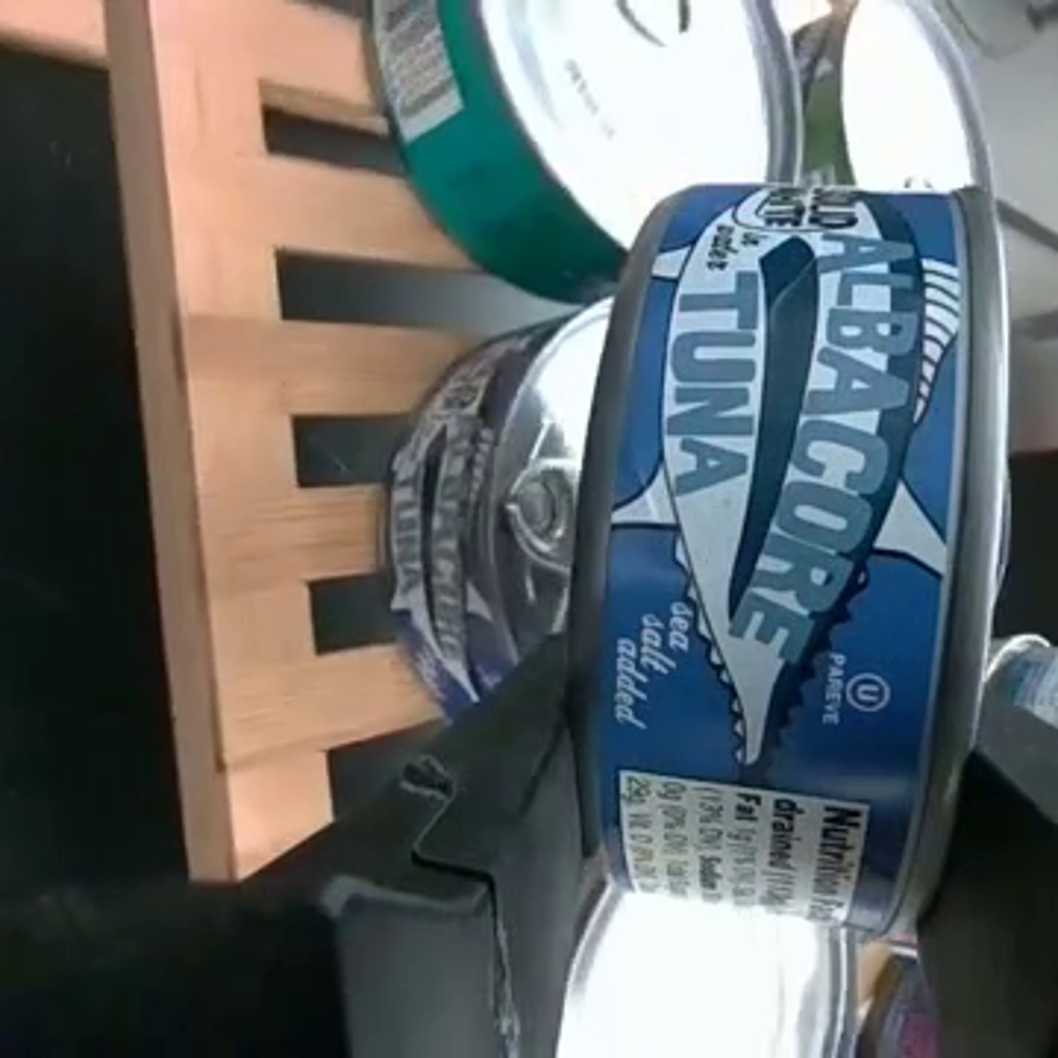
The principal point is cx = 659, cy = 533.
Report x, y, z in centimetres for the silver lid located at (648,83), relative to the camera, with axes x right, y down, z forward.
(-0.1, -8.2, 17.5)
